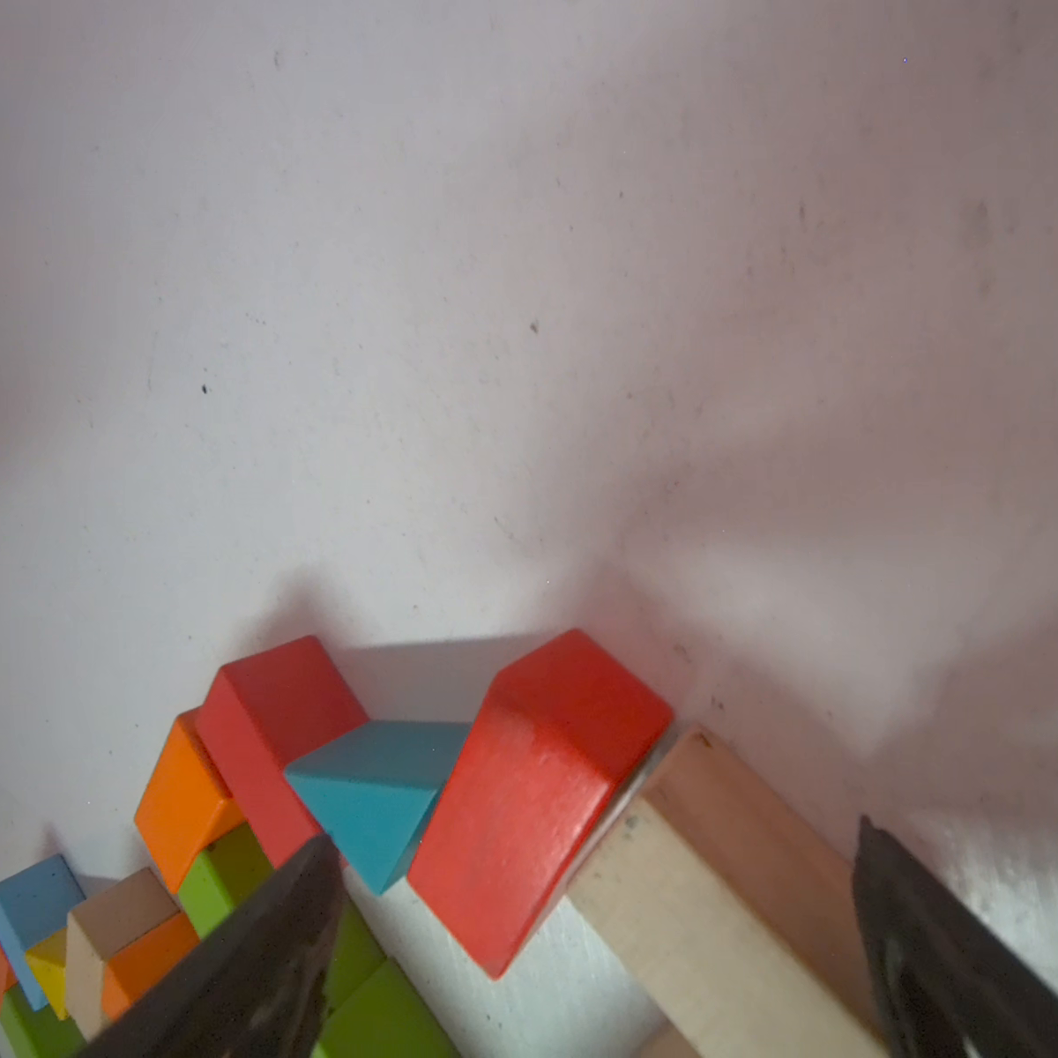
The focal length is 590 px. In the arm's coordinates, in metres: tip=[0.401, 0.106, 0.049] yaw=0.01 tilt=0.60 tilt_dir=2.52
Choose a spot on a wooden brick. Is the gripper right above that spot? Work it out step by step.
Wooden brick: at (711, 881)
Where the gripper would land: (642, 823)
Offset right in the image ≈ 0.013 m
Offset up in the image ≈ -0.006 m
Image right, in the arm's axes = (cos(yaw), sin(yaw)) = (cos(0.01), sin(0.01)) = (1.000, 0.010)
Image up, in the arm's axes = (-sin(yaw), cos(yaw)) = (-0.010, 1.000)
Move = offset right × image right + offset up × image up = 0.013 × (1.000, 0.010) + (-0.006) × (-0.010, 1.000) = (0.013, -0.006) m
Target = tip + move = (0.401, 0.106) + (0.013, -0.006) = (0.414, 0.100) m
Length of the move = √(0.013² + (-0.006)²) = 0.014 m
Lined up (within 0.02 m)? 0.014 < 0.02, so yes
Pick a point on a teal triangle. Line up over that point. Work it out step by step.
Teal triangle: at (371, 787)
Where the gripper would land: (642, 823)
Offset right in the image ≈ -0.070 m
Offset up in the image ≈ -0.012 m (as if seen from straight overhead; perspective puts the point's pixel above the landing spot)
Image right, in the arm's axes = (cos(yaw), sin(yaw)) = (cos(0.01), sin(0.01)) = (1.000, 0.010)
Image up, in the arm's axes = (-sin(yaw), cos(yaw)) = (-0.010, 1.000)
Move = offset right × image right + offset up × image up = -0.070 × (1.000, 0.010) + (-0.012) × (-0.010, 1.000) = (-0.070, -0.013) m
Target = tip + move = (0.401, 0.106) + (-0.070, -0.013) = (0.331, 0.093) m
Length of the move = √((-0.070)² + (-0.013)²) = 0.071 m
Lined up to begin with (within 0.02 m)? 0.071 ≥ 0.02, so no
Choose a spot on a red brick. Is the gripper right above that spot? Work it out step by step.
Red brick: at (546, 806)
Where the gripper would land: (642, 823)
Offset right in the image ≈ -0.021 m
Offset up in the image ≈ -0.003 m
Image right, in the arm's axes = (cos(yaw), sin(yaw)) = (cos(0.01), sin(0.01)) = (1.000, 0.010)
Image up, in the arm's axes = (-sin(yaw), cos(yaw)) = (-0.010, 1.000)
Move = offset right × image right + offset up × image up = -0.021 × (1.000, 0.010) + (-0.003) × (-0.010, 1.000) = (-0.021, -0.003) m
Target = tip + move = (0.401, 0.106) + (-0.021, -0.003) = (0.380, 0.103) m
Length of the move = √((-0.021)² + (-0.003)²) = 0.021 m
Lined up (within 0.02 m)? 0.021 ≥ 0.02, so no
